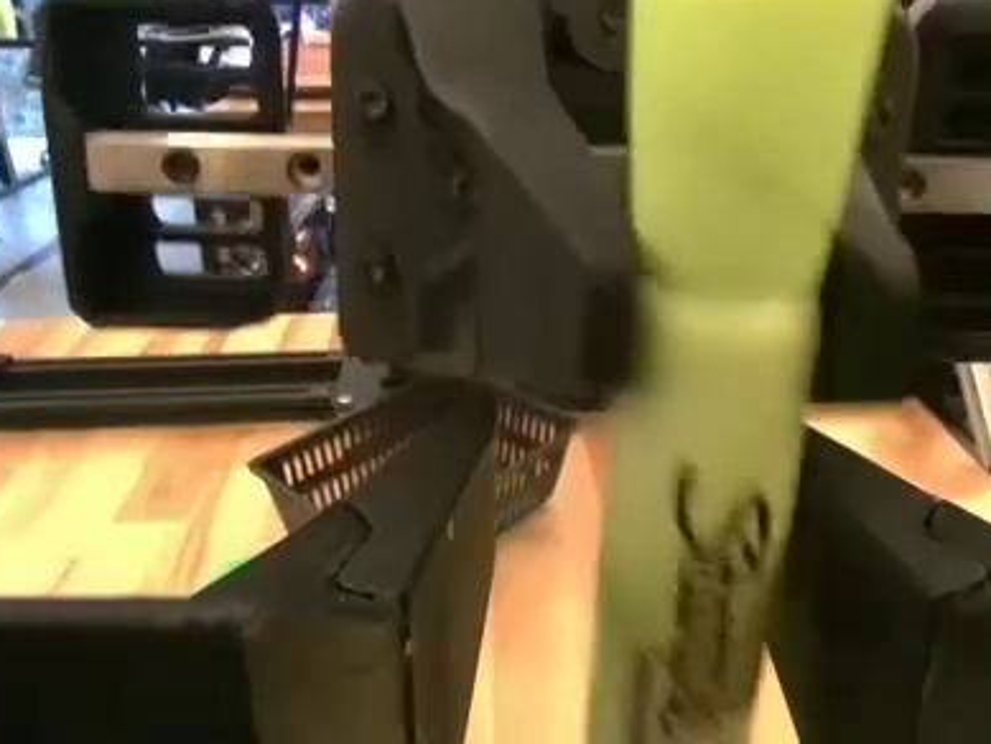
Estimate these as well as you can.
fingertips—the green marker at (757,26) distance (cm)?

Approximately 6.7 centimetres.

